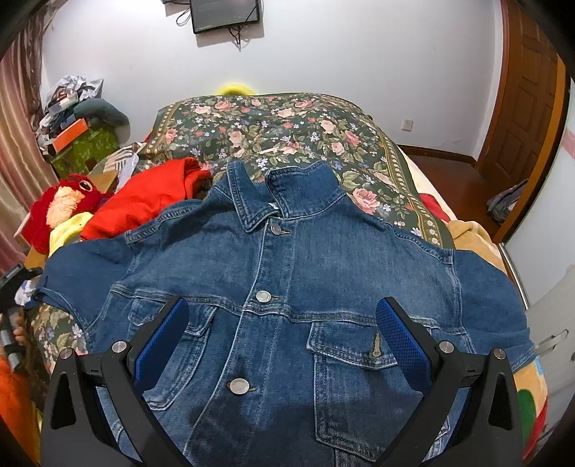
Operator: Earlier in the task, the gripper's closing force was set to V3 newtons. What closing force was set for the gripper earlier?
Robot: The gripper's closing force was set to V3 newtons.
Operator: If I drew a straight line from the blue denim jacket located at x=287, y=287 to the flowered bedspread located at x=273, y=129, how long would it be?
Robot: 17.3 inches
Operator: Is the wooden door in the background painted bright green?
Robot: No, it's brown.
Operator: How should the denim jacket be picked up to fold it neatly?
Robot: Grip a flat edge, avoiding the buttons.
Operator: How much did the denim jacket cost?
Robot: The photo can't tell us what the jacket cost.
